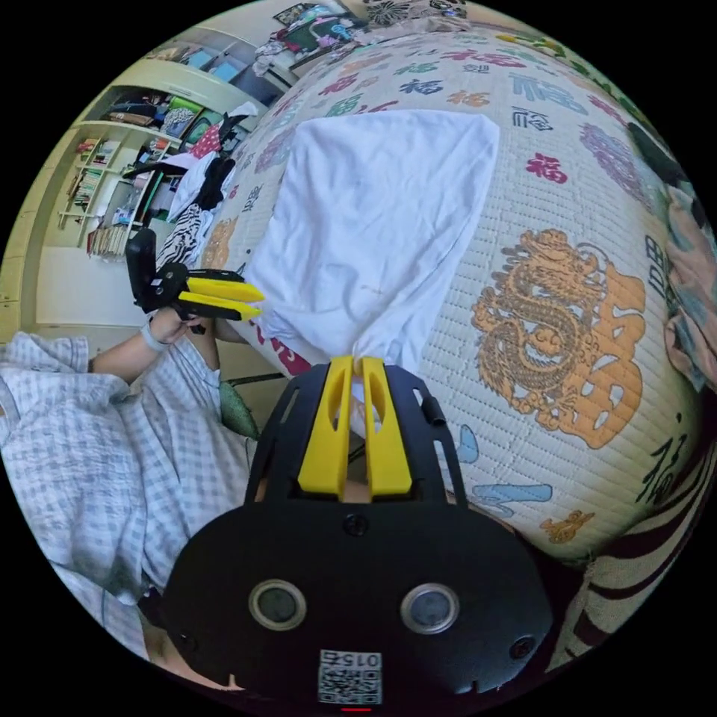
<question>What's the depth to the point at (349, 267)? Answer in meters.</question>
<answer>The depth is 0.19 meters.</answer>
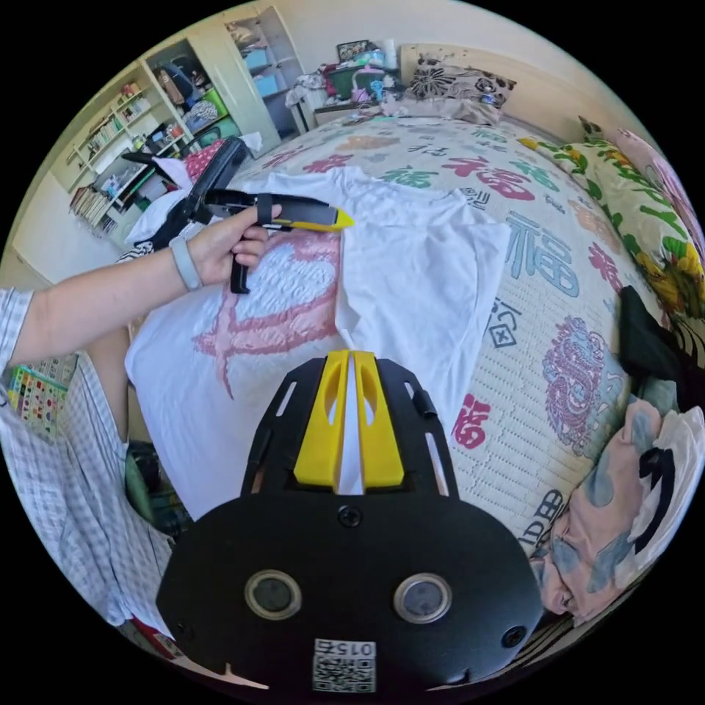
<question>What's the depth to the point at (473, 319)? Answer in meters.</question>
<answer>The depth is 0.19 meters.</answer>
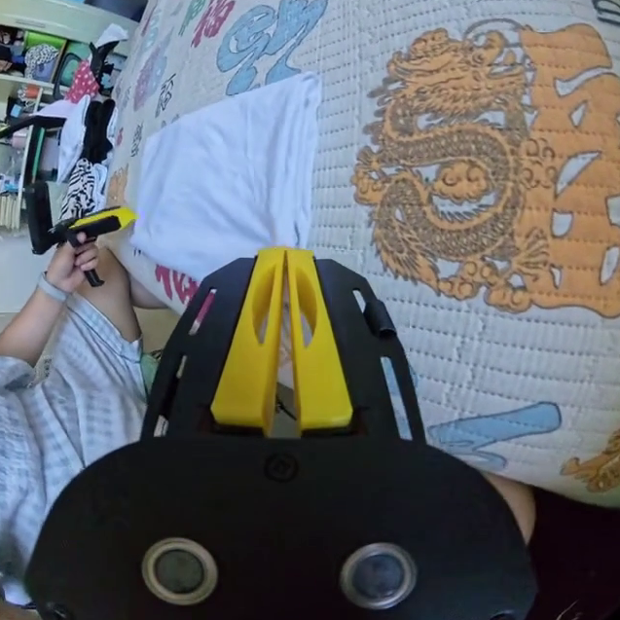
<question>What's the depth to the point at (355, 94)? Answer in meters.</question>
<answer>The depth is 0.14 meters.</answer>
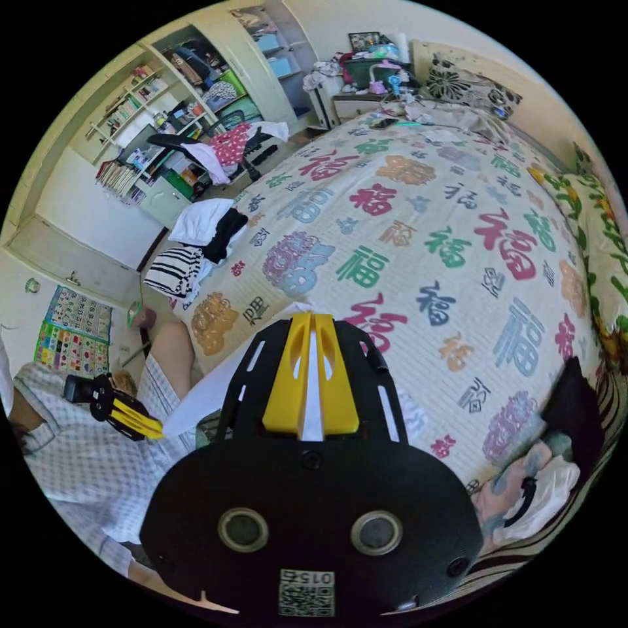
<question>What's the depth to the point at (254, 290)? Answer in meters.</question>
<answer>The depth is 0.47 meters.</answer>
